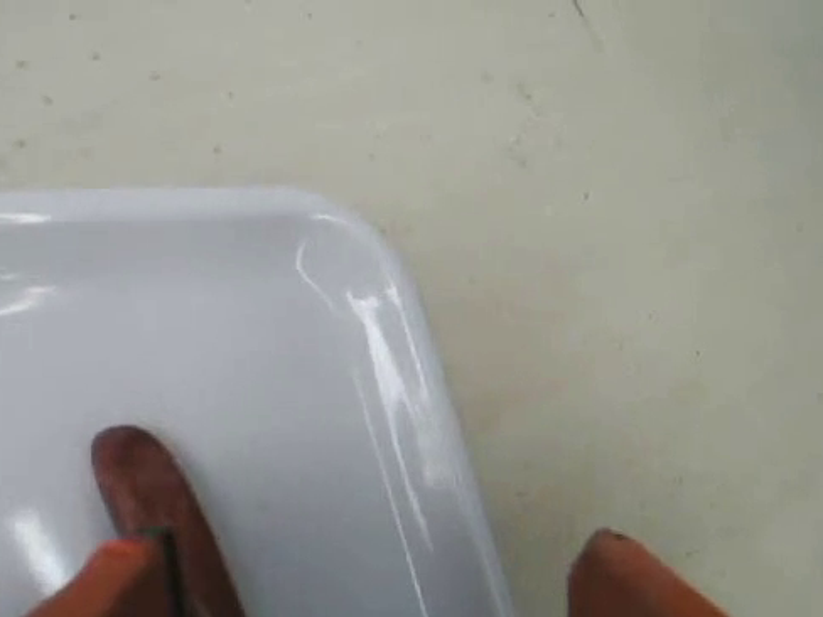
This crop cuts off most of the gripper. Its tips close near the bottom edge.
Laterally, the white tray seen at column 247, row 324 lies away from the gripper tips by 29 millimeters to the left.
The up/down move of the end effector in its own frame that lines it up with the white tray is 19 millimeters up.
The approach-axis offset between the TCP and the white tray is 67 millimeters.
